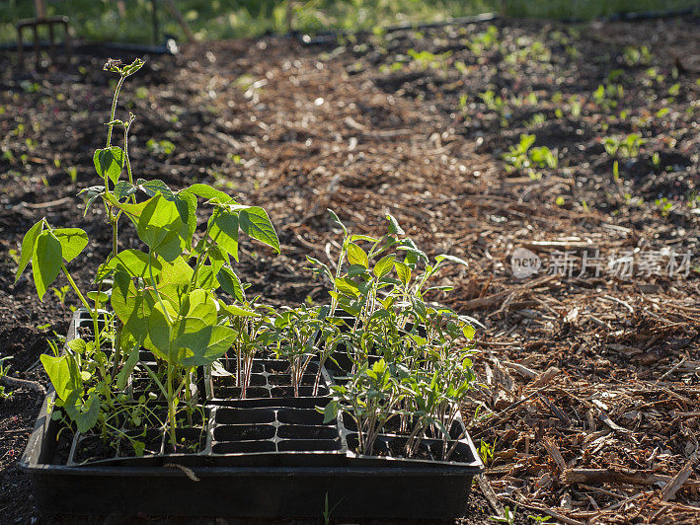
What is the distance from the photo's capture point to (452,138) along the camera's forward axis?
5074 mm

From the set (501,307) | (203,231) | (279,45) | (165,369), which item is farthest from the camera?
(279,45)

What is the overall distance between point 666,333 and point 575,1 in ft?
22.5

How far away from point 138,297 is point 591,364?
1.71 meters

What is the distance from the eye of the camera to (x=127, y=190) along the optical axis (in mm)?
1625

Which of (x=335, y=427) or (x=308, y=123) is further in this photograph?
(x=308, y=123)

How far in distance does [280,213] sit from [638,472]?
2381 millimetres

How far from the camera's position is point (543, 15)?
8407mm

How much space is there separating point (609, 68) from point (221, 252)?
541cm

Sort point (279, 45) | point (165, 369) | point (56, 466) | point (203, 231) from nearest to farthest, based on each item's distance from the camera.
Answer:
point (56, 466)
point (165, 369)
point (203, 231)
point (279, 45)

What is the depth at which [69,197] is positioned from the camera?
4004 millimetres

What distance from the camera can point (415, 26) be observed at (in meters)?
8.09

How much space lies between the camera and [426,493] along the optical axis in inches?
72.4

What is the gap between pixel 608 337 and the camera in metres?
2.79

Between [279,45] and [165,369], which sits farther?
[279,45]

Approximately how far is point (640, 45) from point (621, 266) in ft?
14.4

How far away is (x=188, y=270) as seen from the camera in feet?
6.18

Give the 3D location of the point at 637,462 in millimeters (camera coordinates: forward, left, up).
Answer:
(2168, -865, -602)

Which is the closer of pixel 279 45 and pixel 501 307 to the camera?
pixel 501 307

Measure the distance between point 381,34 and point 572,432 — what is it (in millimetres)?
6450

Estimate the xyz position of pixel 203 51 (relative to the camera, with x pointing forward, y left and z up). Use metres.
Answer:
(7.93, 1.63, 2.35)

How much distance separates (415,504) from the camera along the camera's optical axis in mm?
1855

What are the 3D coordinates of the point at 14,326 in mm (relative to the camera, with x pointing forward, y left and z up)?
(2748, 1304, -247)
